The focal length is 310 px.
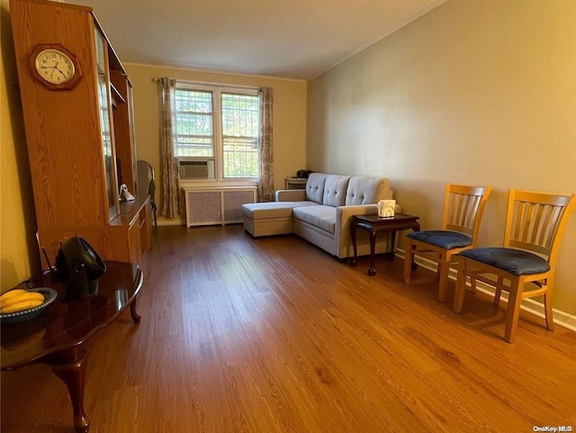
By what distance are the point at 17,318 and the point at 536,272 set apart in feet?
8.43

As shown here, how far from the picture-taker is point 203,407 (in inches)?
54.3

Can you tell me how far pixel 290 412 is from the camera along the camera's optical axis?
1354 millimetres

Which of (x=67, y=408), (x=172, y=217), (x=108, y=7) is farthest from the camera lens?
(x=172, y=217)

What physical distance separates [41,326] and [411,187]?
3.26 meters

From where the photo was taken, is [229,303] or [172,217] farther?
[172,217]

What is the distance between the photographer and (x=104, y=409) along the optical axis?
1.35m

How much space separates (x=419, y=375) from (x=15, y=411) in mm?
1869

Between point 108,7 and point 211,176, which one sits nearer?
point 108,7

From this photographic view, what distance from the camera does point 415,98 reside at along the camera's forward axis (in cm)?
321

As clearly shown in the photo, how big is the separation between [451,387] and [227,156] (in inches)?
189

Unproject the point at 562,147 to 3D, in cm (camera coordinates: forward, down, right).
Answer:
(204, -46, 182)

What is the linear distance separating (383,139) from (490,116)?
1.36 metres

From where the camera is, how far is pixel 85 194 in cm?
198

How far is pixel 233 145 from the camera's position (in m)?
5.48

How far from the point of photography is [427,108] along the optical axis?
10.1 feet

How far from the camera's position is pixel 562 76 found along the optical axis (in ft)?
6.62

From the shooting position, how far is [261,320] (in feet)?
7.02

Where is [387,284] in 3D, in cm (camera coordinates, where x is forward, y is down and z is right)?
(277, 62, 89)

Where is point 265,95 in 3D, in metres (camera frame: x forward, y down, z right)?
(5.36, -2.10, -0.38)

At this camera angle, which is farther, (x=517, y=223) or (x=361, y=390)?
(x=517, y=223)

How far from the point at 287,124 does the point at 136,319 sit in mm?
4472

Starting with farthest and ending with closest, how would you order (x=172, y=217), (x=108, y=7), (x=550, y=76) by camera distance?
(x=172, y=217), (x=108, y=7), (x=550, y=76)
